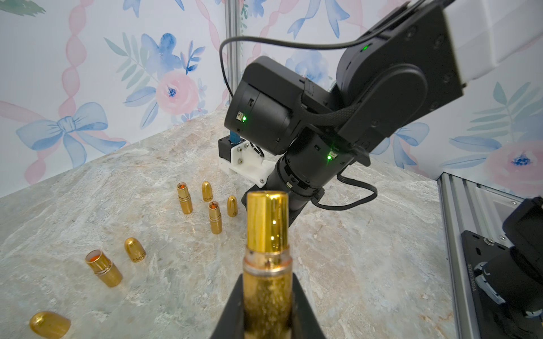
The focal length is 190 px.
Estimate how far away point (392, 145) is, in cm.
54.8
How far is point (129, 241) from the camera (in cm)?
26.4
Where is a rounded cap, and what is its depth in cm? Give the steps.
Pixel: (266, 202)
Edges: (247, 221), (288, 221)
Size in the image = 288 − 247 = 41 px
Real size ≈ 1.5 cm
Distance from the camera = focal length × real size / size in the image = 190 × 1.5 / 41 = 7.0 cm
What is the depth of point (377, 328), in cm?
24.4
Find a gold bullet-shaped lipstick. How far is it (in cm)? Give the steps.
Pixel: (185, 201)
Edges: (180, 182), (188, 214)
Size in the image = √((188 − 180)² + (214 − 182)²) = 33 px
Real size ≈ 6.0 cm
Distance from the camera = focal length × real size / size in the image = 190 × 6.0 / 33 = 34.5 cm
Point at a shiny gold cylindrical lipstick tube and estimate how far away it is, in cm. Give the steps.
Pixel: (268, 260)
Edges: (243, 264), (292, 264)
Size in the image = 292 − 243 = 49 px
Real size ≈ 1.7 cm
Distance from the camera = focal length × real size / size in the image = 190 × 1.7 / 49 = 6.6 cm
